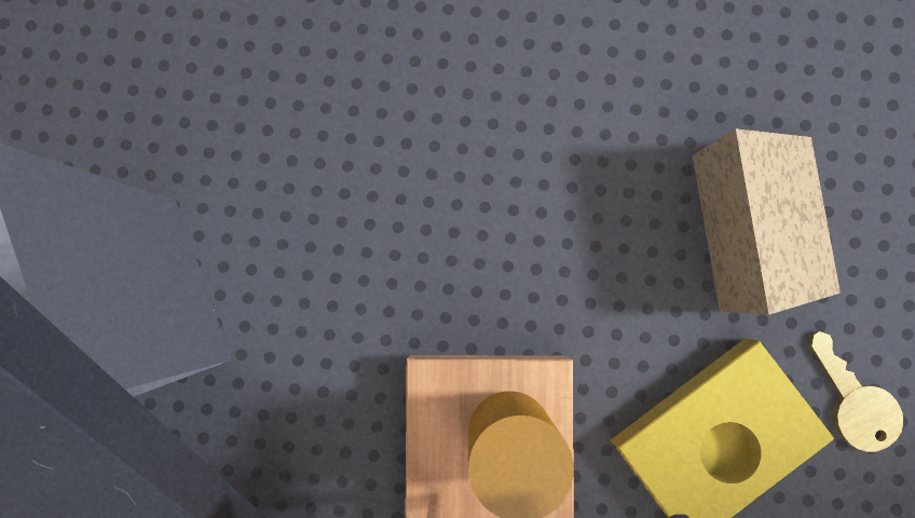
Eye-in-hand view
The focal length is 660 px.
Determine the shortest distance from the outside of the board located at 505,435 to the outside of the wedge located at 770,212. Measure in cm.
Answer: 5.8 centimeters.
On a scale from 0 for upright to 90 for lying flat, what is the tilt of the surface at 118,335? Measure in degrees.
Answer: 0°.
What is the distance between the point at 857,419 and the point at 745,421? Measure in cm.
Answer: 4.4 centimeters.
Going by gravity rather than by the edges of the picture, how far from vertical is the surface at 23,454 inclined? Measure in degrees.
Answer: 43°.
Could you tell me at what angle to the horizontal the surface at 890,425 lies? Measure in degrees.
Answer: 0°.
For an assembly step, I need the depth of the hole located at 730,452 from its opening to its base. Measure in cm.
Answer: 1.0 centimeters.
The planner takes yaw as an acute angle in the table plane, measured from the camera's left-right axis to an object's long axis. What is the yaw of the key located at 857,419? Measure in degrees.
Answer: 69°.
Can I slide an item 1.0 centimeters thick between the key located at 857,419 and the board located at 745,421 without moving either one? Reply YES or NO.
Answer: NO.
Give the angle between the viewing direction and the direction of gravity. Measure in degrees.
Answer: 3°.
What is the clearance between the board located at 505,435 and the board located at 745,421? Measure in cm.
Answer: 1.6 centimeters.
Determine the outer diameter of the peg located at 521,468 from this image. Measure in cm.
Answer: 2.8 centimeters.
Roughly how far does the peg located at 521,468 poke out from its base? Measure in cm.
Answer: 4.5 centimeters.
